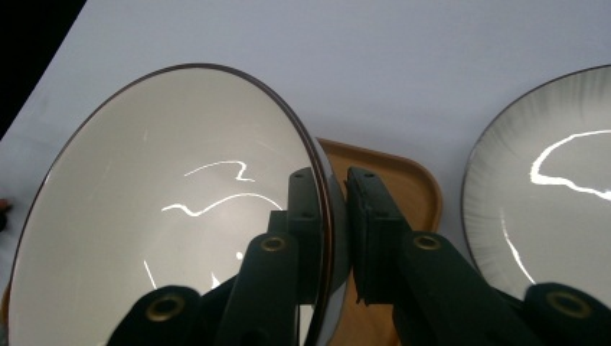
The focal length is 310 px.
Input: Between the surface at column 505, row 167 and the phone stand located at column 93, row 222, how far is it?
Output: There isn't a phone stand in this view.
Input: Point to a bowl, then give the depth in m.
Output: column 166, row 216, 0.159 m
